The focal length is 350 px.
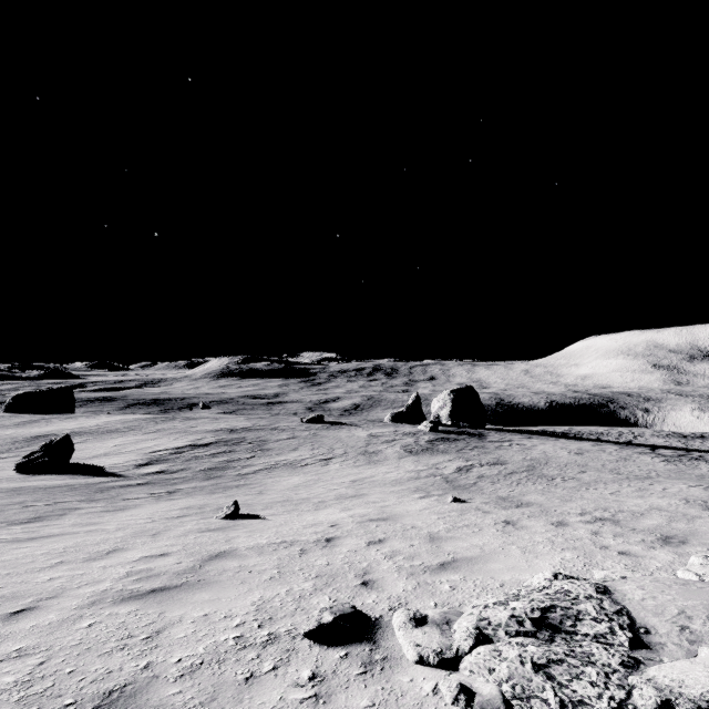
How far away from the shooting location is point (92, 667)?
2982 mm

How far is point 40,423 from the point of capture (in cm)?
5397

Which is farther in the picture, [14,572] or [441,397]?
[441,397]

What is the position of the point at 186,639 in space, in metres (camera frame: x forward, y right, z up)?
(3.43, -1.62, -2.76)

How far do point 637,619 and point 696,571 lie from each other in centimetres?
214

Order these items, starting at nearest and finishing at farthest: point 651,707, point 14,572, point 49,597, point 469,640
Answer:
point 651,707 < point 469,640 < point 49,597 < point 14,572

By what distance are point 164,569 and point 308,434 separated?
100 feet

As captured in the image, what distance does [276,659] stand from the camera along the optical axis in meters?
3.05

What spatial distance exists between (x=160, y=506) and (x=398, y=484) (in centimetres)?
938

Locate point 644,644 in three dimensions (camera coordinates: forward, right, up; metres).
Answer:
(2.74, 2.24, -2.24)

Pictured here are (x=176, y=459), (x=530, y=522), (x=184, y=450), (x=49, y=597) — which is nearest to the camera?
(x=49, y=597)

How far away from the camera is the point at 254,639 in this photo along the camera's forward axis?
11.2 ft

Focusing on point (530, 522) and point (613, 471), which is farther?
point (613, 471)

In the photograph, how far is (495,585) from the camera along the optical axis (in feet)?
14.8

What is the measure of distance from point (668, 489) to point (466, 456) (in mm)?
12307

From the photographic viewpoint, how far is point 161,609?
416 centimetres

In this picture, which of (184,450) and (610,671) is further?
(184,450)

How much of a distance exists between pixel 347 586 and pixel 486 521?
5.01m

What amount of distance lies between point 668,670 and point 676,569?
3.33m

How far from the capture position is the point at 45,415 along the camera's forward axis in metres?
65.6

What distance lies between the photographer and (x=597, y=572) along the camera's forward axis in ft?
15.1

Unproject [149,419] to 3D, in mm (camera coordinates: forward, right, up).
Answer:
(53438, -30977, -9769)

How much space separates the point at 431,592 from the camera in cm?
440
